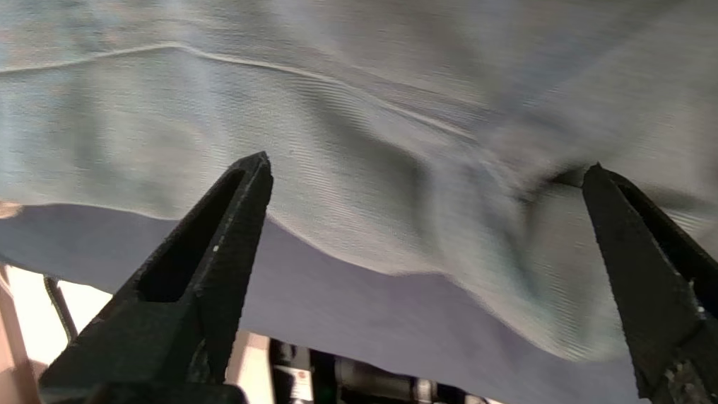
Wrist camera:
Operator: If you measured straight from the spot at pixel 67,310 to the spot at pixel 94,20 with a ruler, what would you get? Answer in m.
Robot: 1.33 metres
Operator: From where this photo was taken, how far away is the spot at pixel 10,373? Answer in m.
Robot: 1.39 metres
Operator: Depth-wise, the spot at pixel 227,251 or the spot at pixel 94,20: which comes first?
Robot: the spot at pixel 227,251
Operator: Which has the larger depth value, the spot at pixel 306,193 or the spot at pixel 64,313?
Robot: the spot at pixel 64,313
